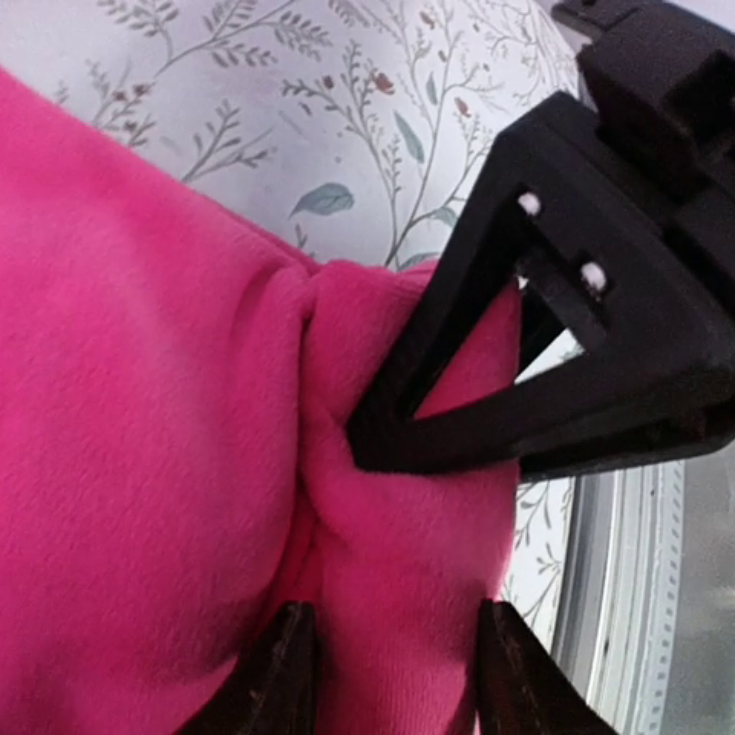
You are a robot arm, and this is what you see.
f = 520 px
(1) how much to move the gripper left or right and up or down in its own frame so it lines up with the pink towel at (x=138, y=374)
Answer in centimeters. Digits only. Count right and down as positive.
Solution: [-4.7, -4.7]
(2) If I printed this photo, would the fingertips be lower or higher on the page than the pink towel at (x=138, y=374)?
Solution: lower
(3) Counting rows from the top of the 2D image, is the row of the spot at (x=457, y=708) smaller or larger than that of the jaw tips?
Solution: larger
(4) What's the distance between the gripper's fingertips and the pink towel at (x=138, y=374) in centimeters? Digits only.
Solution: 6.8
